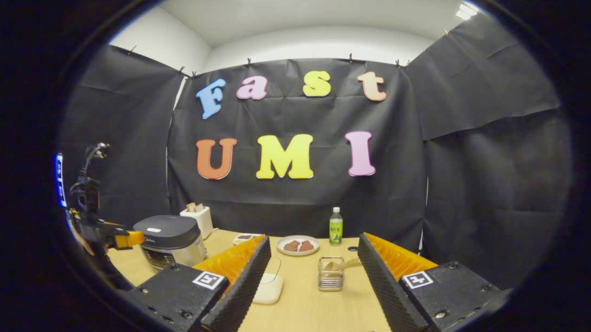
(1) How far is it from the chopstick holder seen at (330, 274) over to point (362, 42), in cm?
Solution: 199.3 cm.
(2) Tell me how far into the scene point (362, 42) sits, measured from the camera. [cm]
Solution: 119.5 cm.
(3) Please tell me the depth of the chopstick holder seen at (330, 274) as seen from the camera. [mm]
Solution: 381 mm.
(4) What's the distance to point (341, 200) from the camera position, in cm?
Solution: 97.8 cm.
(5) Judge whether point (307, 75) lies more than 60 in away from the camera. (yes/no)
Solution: No.
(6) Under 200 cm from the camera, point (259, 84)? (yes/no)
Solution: Yes.
